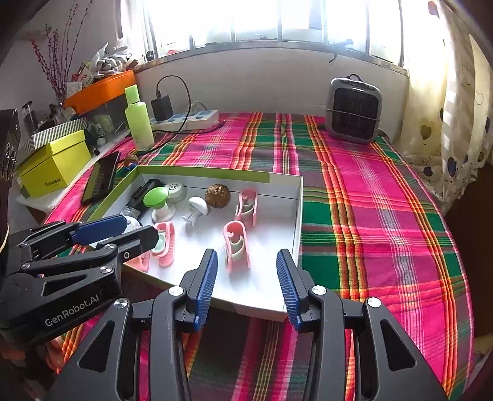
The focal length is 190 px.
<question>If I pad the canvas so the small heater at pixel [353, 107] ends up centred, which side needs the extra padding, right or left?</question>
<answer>Right.</answer>
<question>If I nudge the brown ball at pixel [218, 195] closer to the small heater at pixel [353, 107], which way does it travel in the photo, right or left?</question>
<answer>Right.</answer>
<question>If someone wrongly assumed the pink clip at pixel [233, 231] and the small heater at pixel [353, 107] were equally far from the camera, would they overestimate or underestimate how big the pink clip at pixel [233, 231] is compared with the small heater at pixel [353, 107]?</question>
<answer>Overestimate.</answer>
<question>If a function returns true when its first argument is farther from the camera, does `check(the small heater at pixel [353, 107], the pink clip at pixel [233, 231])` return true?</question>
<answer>Yes.</answer>
